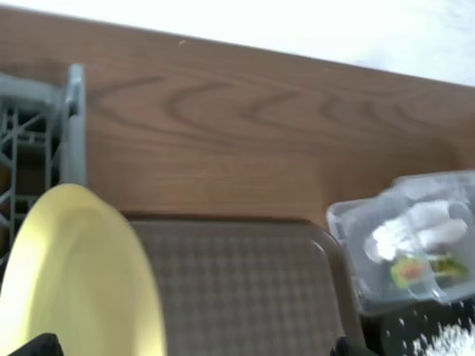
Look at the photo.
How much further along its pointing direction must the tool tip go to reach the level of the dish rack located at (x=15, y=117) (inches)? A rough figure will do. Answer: 11
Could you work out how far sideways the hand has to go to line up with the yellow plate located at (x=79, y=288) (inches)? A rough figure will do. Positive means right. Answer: -3
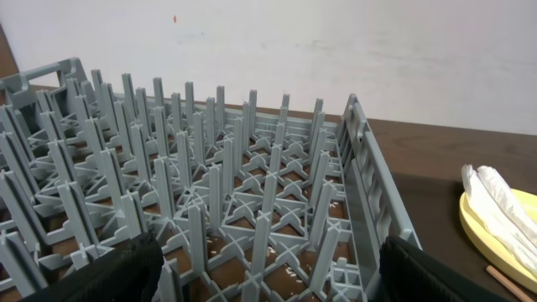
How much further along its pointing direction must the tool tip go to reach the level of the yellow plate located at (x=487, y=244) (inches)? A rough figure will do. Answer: 6
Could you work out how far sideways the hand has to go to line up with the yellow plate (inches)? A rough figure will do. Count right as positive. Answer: +9
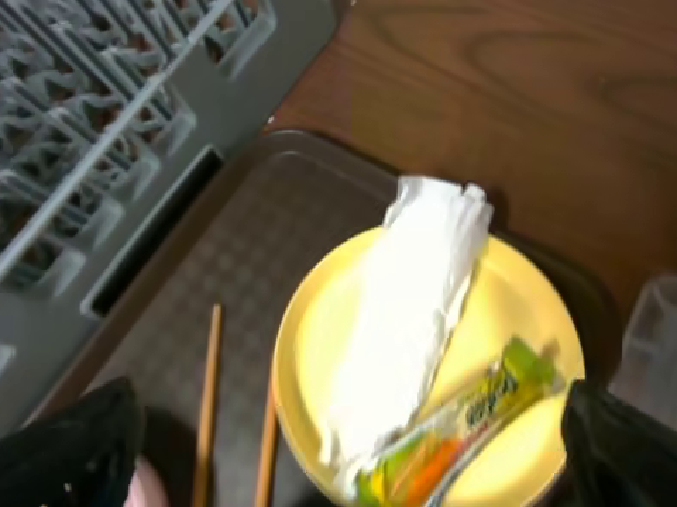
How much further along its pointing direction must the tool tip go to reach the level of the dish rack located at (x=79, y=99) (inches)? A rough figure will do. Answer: 13
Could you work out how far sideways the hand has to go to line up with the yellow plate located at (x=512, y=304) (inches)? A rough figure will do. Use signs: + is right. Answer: +4
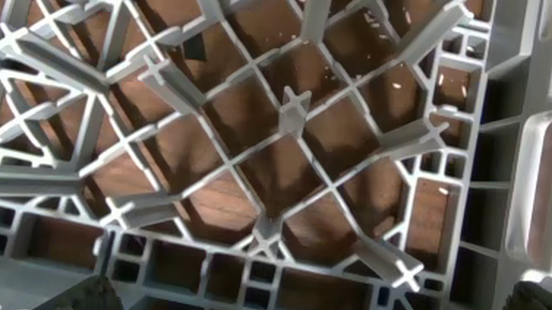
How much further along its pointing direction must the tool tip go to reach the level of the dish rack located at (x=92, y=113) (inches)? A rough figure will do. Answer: 6
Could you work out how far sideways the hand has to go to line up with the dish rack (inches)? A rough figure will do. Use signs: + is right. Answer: -5
